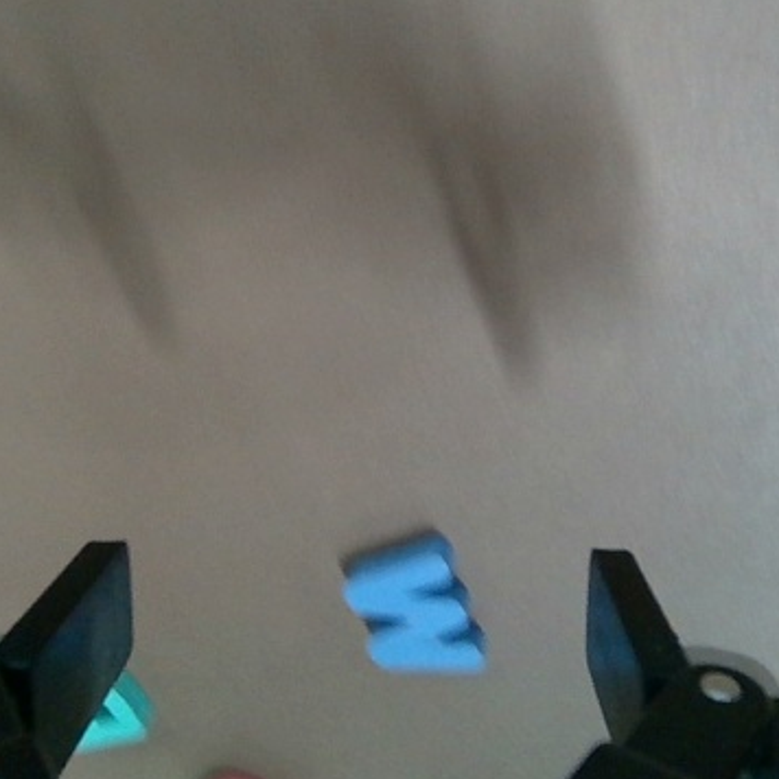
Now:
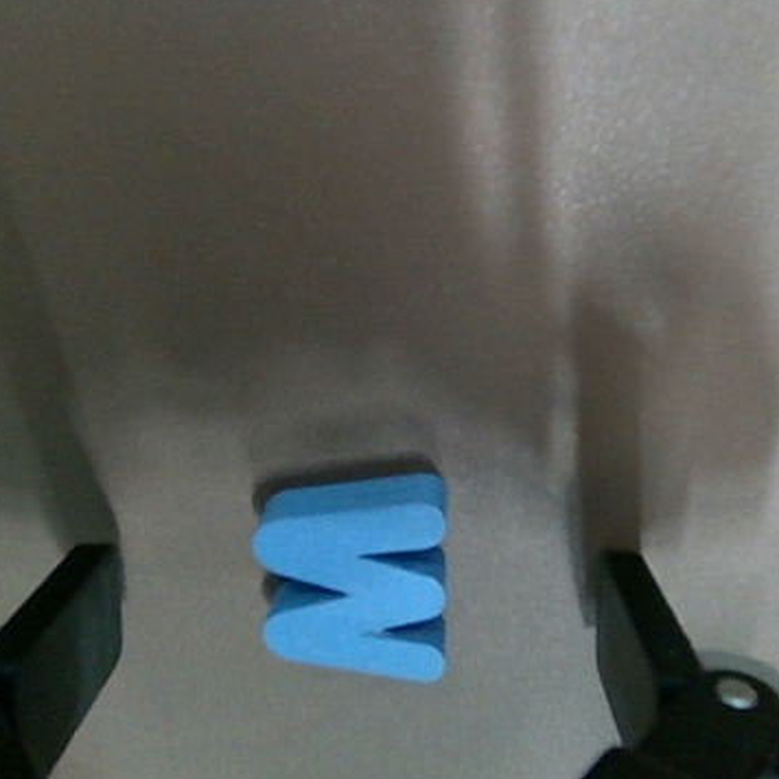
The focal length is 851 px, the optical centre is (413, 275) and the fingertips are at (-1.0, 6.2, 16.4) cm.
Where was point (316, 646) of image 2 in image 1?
[404, 659]
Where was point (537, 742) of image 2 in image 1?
[569, 707]
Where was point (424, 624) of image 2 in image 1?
[464, 634]
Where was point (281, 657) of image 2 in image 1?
[391, 672]
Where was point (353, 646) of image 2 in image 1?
[424, 656]
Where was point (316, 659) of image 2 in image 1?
[407, 668]
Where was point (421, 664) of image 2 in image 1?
[470, 662]
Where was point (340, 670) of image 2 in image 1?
[423, 674]
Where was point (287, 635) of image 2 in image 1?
[385, 655]
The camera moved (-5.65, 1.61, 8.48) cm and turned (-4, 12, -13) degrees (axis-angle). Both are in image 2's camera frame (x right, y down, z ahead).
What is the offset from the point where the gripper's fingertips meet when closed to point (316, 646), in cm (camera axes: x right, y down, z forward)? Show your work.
Same point in image 1: (404, 659)
Lens distortion: small
Corrected for the turn = (404, 659) rotated by (4, -12, 13) degrees = (146, 570)
Shift in x = 146 − 316 = -170 px
Pixels from centre = 146 − 413 = -267 px
Depth = (focal length × move right − pixels from centre × move ahead) ÷ shift = (851 × (-5.65) − (-267) × 8.48) ÷ (-170) = (-4808.15 − (-2264.16)) ÷ (-170) = -2543.99 ÷ (-170) = 15.0 cm
Right of the camera = (x − centre x) × depth ÷ focal length = (316 − 413) × 15.0 ÷ 851 = -1.7 cm
Down from the camera = (y − centre y) × depth ÷ focal length = (646 − 275) × 15.0 ÷ 851 = 6.5 cm
Offset = (right, down, depth) − fingertips = (-1.7, 6.5, 15.0) − (-1.0, 6.2, 16.4) = (-0.7, 0.3, -1.4) cm
Between the fingers? yes
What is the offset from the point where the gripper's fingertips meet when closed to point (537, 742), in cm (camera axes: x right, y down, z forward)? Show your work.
Same point in image 1: (569, 707)
Lens distortion: small
Corrected for the turn = (569, 707) rotated by (4, -12, 13) degrees = (298, 636)
Shift in x = 298 − 537 = -239 px
Pixels from centre = 298 − 413 = -115 px
Depth = (focal length × move right − pixels from centre × move ahead) ÷ shift = (851 × (-5.65) − (-115) × 8.48) ÷ (-239) = (-4808.15 − (-975.2)) ÷ (-239) = -3832.95 ÷ (-239) = 16.0 cm
Right of the camera = (x − centre x) × depth ÷ focal length = (537 − 413) × 16.0 ÷ 851 = 2.3 cm
Down from the camera = (y − centre y) × depth ÷ focal length = (742 − 275) × 16.0 ÷ 851 = 8.8 cm
Offset = (right, down, depth) − fingertips = (2.3, 8.8, 16.0) − (-1.0, 6.2, 16.4) = (3.3, 2.6, -0.4) cm
Between the fingers? no
